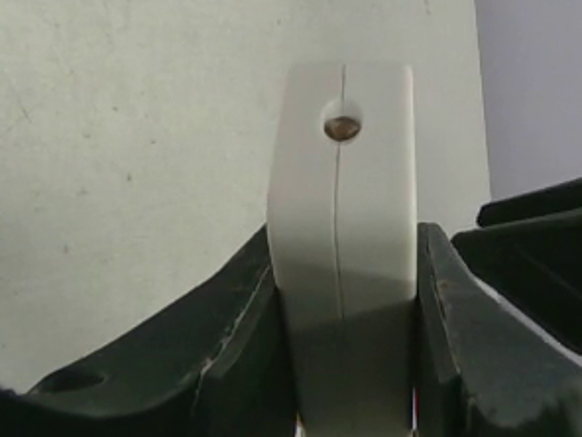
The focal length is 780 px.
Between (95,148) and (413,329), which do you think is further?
(95,148)

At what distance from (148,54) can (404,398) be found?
0.684 ft

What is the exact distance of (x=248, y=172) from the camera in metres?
0.36

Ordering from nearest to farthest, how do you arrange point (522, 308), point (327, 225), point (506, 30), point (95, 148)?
point (327, 225), point (95, 148), point (522, 308), point (506, 30)

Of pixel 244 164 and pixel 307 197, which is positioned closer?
pixel 307 197

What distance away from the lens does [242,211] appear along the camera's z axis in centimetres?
35.6

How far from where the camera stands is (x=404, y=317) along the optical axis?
11.2cm

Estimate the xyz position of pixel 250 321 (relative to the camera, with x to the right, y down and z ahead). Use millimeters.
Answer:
(-5, 12, 95)

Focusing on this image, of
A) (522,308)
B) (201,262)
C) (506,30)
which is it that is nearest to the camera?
(201,262)

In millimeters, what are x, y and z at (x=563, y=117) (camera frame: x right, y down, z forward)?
(288, -106, 786)

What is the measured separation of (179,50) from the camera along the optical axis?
0.32 metres

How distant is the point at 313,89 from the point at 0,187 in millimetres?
150

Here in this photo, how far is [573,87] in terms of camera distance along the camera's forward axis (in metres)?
0.78

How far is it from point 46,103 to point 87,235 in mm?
46

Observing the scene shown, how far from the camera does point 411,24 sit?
1.934 feet

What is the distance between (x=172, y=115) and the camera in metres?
0.31

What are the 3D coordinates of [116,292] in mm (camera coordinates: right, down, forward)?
(-59, 25, 280)

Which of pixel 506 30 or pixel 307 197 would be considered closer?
pixel 307 197

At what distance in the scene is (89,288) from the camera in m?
0.27

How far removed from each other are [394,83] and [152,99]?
7.84 inches

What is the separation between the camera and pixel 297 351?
11.7cm

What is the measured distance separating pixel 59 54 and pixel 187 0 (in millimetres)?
81

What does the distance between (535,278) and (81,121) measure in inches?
8.24
